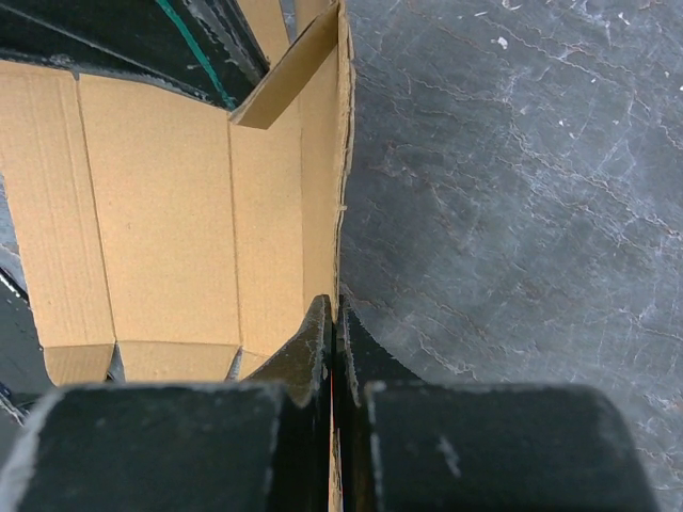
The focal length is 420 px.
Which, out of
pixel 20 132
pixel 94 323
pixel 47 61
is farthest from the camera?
pixel 94 323

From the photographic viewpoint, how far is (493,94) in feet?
0.882

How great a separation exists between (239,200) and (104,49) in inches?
5.77

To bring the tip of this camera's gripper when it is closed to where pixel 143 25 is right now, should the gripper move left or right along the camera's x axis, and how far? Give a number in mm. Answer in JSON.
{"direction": "left", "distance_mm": 42}

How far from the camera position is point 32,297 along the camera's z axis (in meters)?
0.268

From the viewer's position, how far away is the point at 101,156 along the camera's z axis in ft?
0.800

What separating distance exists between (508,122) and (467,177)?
44 mm

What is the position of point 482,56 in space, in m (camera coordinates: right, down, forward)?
(0.093, -0.130, 0.268)

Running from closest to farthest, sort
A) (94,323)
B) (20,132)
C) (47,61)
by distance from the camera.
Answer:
(47,61), (20,132), (94,323)

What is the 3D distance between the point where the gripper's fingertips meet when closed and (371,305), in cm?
13.6

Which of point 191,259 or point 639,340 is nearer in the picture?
point 191,259

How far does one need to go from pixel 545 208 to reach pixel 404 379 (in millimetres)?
235

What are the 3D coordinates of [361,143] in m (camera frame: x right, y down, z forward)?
(0.014, -0.075, 0.275)

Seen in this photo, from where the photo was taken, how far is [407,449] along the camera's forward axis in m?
0.031

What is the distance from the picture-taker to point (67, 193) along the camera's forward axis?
249 millimetres

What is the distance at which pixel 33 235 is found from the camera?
0.257 metres

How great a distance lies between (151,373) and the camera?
0.271m

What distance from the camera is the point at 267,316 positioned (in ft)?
0.853

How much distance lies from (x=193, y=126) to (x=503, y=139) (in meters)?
0.193

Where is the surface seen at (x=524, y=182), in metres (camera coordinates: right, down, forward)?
(0.121, -0.048, 0.272)

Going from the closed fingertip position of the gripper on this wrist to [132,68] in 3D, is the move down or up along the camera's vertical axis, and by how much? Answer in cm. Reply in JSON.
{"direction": "up", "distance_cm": 6.6}

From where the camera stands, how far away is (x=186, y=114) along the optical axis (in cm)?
23.9

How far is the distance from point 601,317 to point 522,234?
0.077 m

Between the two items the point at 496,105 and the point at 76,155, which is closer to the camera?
the point at 76,155

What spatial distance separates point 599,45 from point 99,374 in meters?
0.389

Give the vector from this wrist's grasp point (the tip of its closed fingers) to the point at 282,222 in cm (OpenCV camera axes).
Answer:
(-3.2, -3.8, 9.7)

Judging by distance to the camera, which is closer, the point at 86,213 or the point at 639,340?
the point at 86,213
